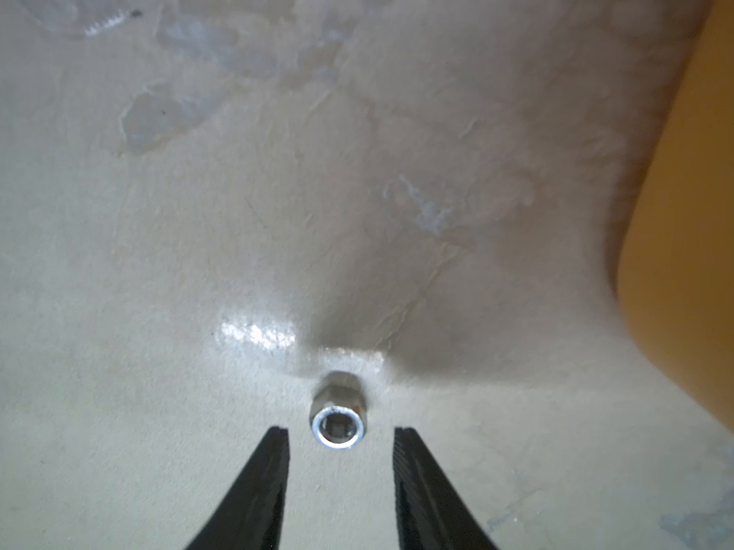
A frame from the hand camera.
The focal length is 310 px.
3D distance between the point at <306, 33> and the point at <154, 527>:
20 centimetres.
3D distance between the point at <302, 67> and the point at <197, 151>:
4 centimetres.
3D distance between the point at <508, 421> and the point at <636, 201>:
8 centimetres.
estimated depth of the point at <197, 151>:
9 centimetres.
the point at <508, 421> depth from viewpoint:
12 centimetres.
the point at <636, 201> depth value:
9 centimetres.
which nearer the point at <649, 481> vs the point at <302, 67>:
The point at <302, 67>.
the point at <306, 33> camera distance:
8 centimetres.
